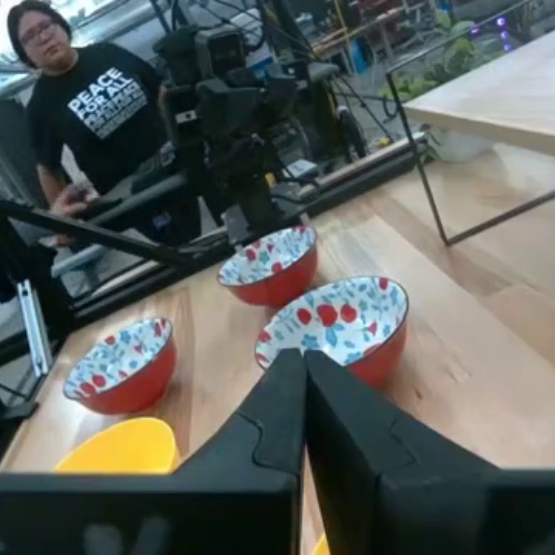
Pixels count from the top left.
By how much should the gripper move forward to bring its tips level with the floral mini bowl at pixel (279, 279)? 378 millimetres
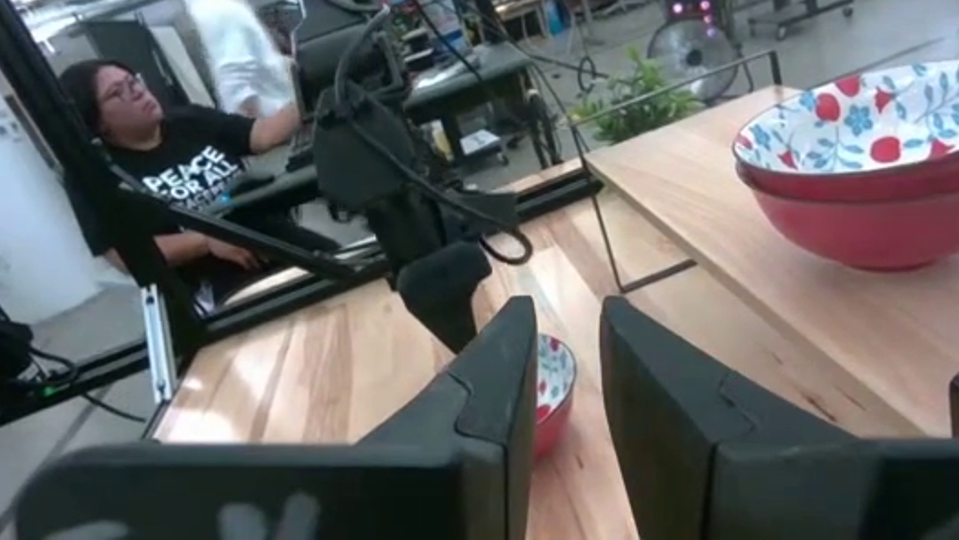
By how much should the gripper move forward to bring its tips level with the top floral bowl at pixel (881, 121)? 204 millimetres
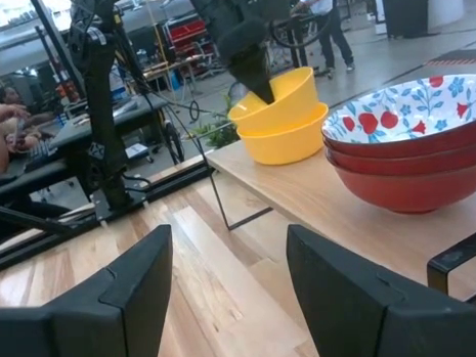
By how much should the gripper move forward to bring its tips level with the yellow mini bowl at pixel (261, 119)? 309 millimetres
